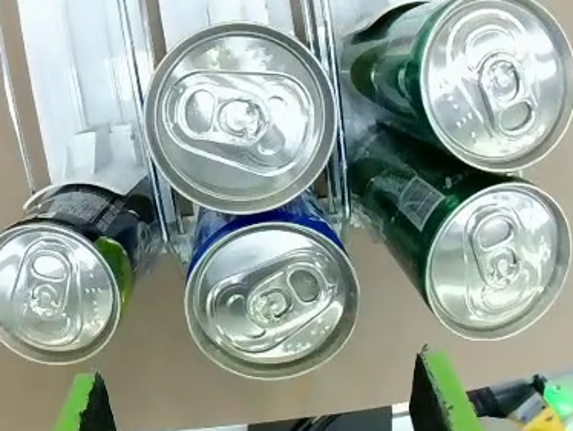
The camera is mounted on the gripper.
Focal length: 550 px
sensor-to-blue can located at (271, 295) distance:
16.1 cm
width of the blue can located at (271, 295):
5.0 cm
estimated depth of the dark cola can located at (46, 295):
17.9 cm
